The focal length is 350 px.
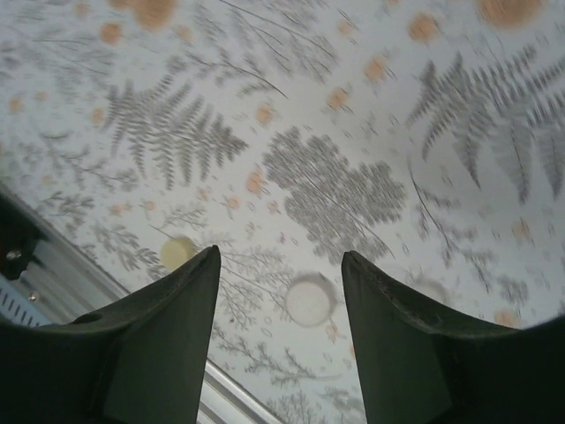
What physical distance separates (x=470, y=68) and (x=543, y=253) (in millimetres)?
140

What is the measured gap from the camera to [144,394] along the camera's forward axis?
71 millimetres

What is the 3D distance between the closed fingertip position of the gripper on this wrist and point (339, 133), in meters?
0.157

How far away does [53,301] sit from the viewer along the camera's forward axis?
382 mm

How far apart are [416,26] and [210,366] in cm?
33.6

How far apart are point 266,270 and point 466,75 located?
0.709 feet

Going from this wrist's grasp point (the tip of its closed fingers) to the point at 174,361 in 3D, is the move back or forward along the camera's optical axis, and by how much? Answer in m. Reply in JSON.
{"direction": "back", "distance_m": 0.061}

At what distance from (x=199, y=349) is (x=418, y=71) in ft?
0.793

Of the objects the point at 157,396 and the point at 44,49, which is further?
the point at 44,49

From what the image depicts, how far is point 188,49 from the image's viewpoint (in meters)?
0.312

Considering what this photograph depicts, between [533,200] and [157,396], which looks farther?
[533,200]

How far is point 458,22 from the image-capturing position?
24.6 centimetres

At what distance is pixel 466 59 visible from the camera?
24.6 centimetres

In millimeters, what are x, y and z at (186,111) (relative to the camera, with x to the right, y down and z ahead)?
(-89, -90, 317)

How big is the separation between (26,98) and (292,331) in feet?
1.231

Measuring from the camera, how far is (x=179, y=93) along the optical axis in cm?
31.8

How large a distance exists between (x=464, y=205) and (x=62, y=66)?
405mm

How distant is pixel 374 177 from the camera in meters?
0.270

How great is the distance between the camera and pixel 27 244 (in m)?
0.379

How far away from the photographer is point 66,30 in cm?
35.3

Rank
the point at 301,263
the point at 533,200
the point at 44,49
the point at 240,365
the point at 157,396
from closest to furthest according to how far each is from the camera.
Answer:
1. the point at 157,396
2. the point at 533,200
3. the point at 301,263
4. the point at 240,365
5. the point at 44,49

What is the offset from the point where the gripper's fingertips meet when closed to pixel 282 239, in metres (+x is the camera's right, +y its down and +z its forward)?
(0.001, 0.006, 0.147)

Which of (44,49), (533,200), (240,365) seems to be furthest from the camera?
(44,49)

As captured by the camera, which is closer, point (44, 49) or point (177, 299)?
point (177, 299)

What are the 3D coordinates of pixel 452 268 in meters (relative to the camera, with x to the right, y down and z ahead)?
(0.125, 0.043, 0.257)

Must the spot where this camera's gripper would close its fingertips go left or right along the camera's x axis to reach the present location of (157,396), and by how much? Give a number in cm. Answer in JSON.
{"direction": "left", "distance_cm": 2.7}

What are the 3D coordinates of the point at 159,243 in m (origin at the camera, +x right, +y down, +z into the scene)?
(-0.121, 0.032, 0.334)
